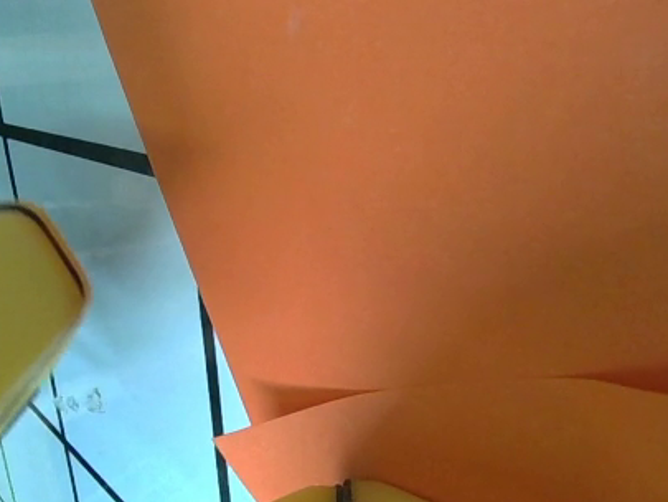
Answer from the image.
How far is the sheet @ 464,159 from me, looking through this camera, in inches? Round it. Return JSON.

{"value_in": 3}

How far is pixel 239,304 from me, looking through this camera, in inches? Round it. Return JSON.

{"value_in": 4}

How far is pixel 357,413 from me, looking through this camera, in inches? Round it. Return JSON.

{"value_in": 4}

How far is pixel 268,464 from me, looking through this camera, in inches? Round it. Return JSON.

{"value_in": 4}

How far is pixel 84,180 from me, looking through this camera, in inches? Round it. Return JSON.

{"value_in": 6}

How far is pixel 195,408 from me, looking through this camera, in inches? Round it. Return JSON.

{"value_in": 5}

